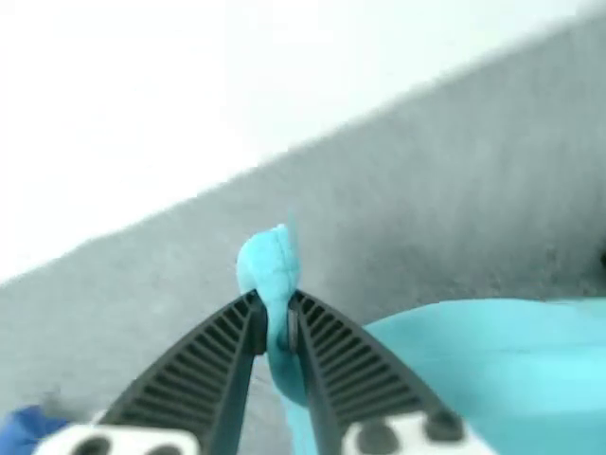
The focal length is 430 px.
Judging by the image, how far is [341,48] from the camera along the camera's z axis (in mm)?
442

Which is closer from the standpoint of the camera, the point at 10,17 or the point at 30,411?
the point at 10,17

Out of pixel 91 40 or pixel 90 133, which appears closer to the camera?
pixel 91 40

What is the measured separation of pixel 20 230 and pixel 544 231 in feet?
1.724

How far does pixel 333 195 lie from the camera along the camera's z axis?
1.549 feet

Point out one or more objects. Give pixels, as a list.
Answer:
- teal shirt (268, 262)

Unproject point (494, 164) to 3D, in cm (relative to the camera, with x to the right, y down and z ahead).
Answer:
(20.8, -6.9, 46.4)

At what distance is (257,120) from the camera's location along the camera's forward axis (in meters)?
0.465

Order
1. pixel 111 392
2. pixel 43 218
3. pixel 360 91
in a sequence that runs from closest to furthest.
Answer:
1. pixel 111 392
2. pixel 43 218
3. pixel 360 91

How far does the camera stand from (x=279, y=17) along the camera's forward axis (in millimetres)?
392

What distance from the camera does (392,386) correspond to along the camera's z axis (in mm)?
88

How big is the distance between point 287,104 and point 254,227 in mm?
139

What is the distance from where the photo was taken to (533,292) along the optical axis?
387 mm

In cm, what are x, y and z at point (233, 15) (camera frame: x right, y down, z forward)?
(-6.0, -18.5, 37.4)

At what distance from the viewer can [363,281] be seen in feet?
1.364

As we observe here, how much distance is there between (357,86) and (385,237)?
179 mm

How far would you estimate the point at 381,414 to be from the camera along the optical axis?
3.23 inches

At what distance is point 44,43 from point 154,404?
34.7 centimetres
